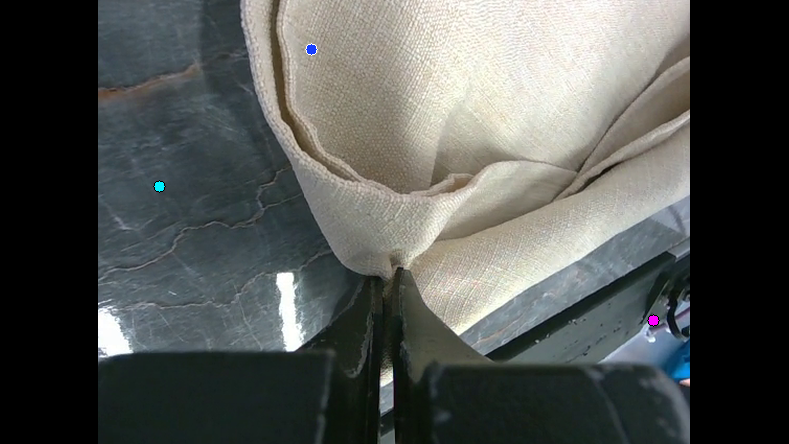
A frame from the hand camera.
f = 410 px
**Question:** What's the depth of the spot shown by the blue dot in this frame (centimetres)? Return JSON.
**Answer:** {"answer_cm": 10.1}

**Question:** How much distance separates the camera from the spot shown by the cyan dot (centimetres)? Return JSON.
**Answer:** {"answer_cm": 9.8}

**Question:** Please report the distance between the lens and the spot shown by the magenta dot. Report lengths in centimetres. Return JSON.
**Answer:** {"answer_cm": 47.4}

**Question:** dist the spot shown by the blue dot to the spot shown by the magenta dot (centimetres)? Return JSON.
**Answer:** {"answer_cm": 51.9}

